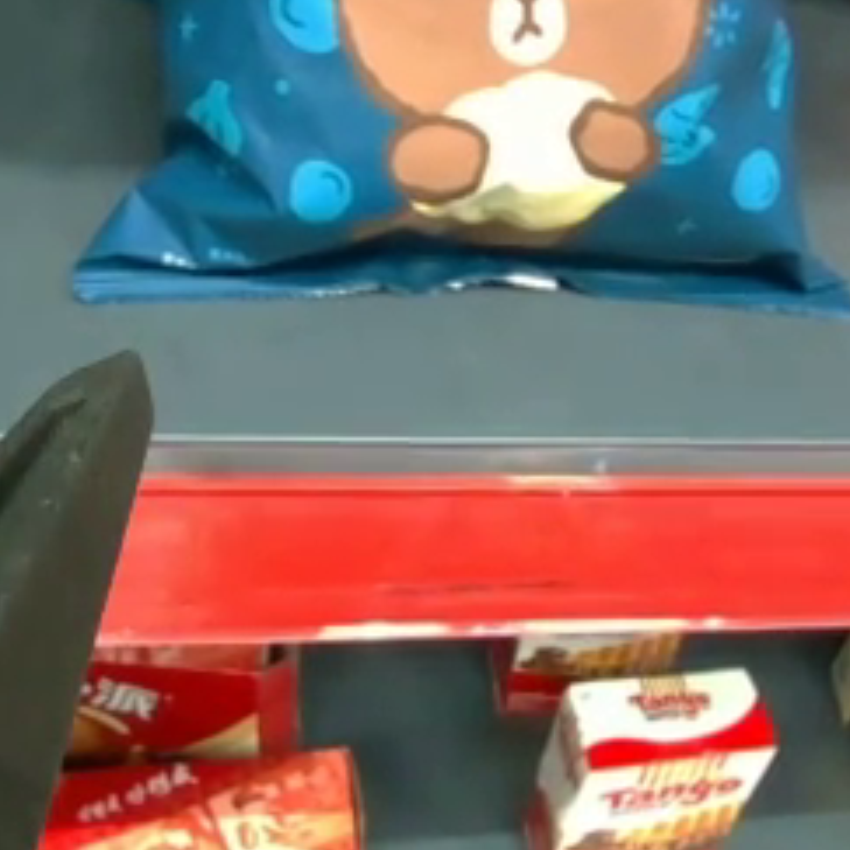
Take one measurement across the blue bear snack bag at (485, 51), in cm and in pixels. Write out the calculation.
Actual size ≈ 17.0 cm
Endpoints: (163, 45), (793, 57)
Size in the image = √((793 − 163)² + (57 − 45)²) = 630 px
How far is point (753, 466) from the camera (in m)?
0.293
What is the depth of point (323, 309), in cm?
30.8
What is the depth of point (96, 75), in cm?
37.2
